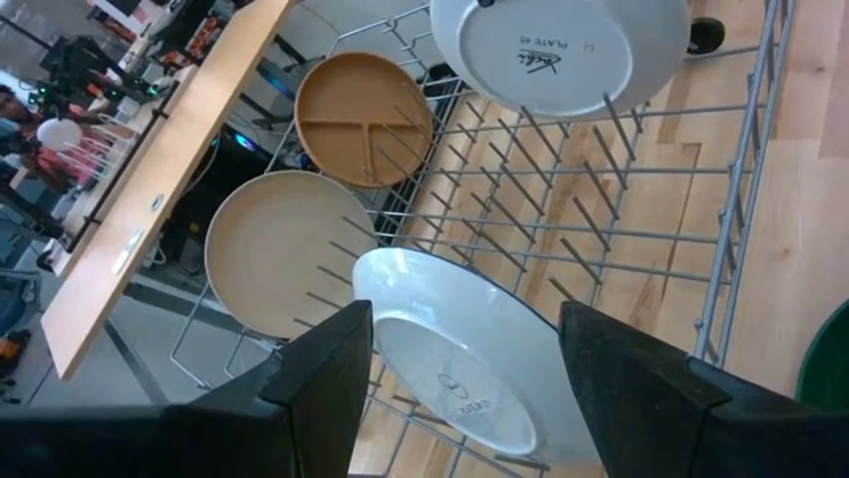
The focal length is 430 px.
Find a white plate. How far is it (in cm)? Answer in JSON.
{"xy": [547, 53], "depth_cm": 32.9}
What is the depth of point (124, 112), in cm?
242.4
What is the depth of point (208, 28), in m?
2.485
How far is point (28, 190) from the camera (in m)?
2.329
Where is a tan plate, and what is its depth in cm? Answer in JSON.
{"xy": [364, 124], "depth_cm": 57.0}
